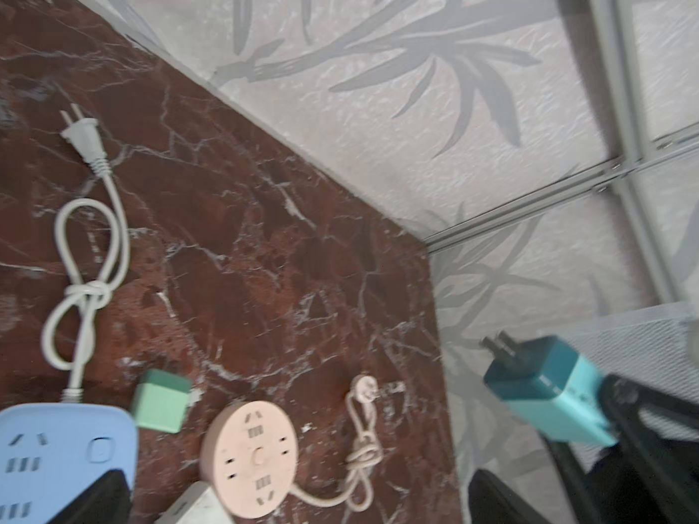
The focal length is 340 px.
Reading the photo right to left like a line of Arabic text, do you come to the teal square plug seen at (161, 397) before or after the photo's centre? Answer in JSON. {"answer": "after"}
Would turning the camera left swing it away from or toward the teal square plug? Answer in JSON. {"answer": "toward"}
